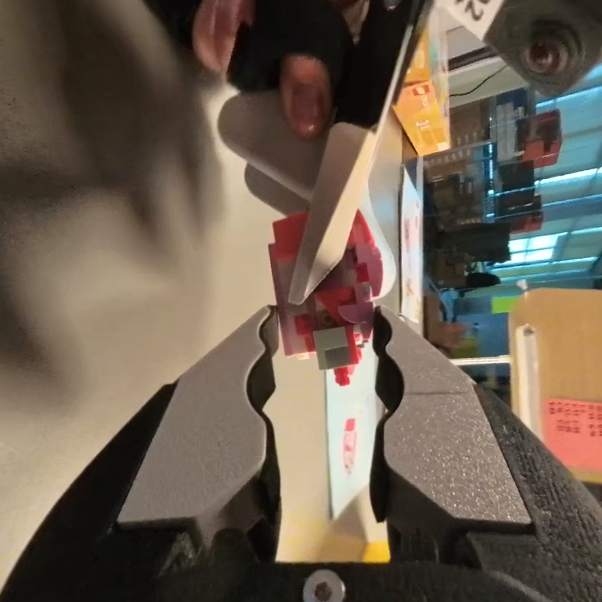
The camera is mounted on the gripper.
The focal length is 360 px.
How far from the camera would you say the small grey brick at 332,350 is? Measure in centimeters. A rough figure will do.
Roughly 14 centimeters

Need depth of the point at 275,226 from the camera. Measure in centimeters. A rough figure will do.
Roughly 15 centimeters

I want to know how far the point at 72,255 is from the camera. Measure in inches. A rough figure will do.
Roughly 5 inches

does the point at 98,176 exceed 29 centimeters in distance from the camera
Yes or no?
No

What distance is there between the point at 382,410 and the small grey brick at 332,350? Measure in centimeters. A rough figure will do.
Roughly 32 centimeters

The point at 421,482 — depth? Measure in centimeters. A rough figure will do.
Roughly 6 centimeters

